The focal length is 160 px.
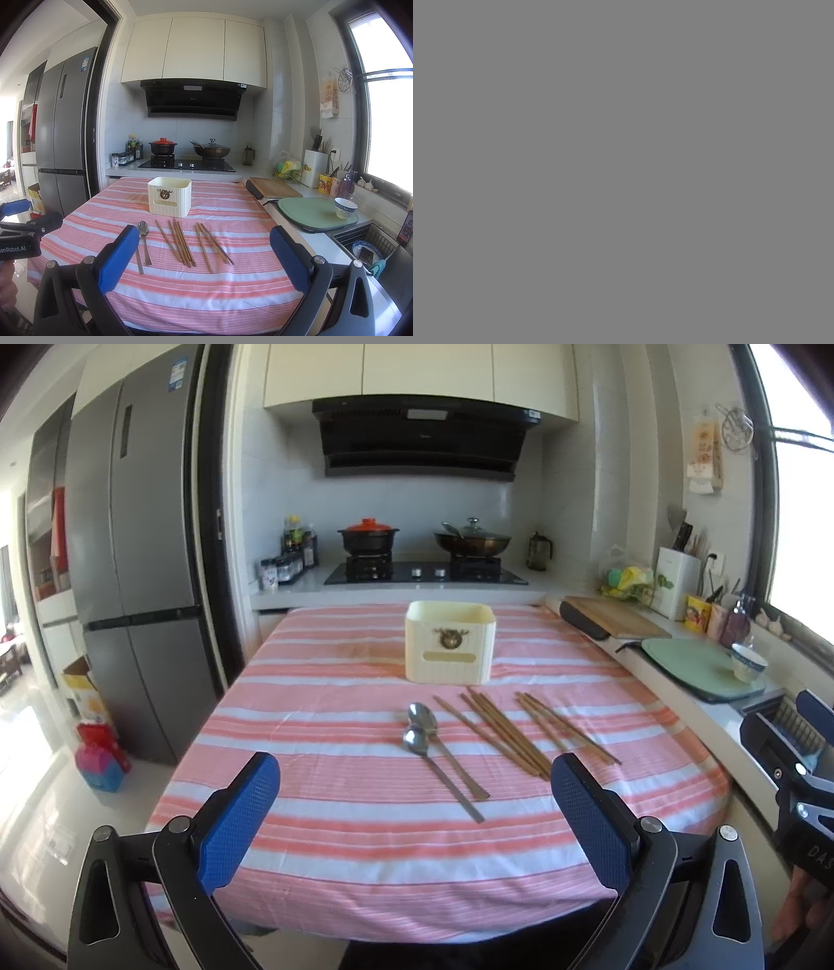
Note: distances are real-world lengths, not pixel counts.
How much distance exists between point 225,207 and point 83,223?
617 millimetres

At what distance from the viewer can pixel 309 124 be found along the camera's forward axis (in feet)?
3.06

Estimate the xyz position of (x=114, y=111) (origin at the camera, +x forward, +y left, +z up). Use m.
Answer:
(1.077, 0.737, 0.552)

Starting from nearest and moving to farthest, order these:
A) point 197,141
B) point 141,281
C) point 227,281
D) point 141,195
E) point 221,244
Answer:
point 141,281
point 227,281
point 221,244
point 141,195
point 197,141

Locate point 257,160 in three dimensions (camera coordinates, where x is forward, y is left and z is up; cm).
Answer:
(138.8, -49.3, 16.0)

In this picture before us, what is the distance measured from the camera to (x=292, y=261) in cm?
7.5

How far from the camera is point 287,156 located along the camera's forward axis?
109.1 cm

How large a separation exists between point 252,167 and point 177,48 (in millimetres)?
1289

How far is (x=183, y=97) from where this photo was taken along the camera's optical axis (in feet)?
4.30

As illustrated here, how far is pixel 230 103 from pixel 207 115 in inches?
9.50

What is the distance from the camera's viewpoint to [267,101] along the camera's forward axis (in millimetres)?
1152

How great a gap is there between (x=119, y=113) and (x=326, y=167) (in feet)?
5.58

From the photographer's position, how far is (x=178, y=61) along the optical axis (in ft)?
3.41

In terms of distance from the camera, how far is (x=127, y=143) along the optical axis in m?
1.42

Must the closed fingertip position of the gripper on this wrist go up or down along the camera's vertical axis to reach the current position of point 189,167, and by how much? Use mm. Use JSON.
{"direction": "up", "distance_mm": 117}

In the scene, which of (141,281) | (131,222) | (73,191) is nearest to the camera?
(141,281)

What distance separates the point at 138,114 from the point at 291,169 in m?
1.53

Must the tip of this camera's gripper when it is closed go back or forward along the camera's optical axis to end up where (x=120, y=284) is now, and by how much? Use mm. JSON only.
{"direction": "forward", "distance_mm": 135}

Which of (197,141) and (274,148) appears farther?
(197,141)

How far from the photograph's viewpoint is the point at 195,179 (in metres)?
1.10

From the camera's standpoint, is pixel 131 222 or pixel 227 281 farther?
pixel 131 222

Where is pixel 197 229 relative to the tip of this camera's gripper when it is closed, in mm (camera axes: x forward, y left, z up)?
(407, 25, -141)

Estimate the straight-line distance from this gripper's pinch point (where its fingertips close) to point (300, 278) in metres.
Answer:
0.09

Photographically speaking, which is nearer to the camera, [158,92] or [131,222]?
[131,222]

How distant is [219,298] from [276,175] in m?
1.02

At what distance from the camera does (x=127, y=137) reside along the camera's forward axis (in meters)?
1.43

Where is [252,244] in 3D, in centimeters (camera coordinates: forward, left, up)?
(45.8, -15.7, -21.2)
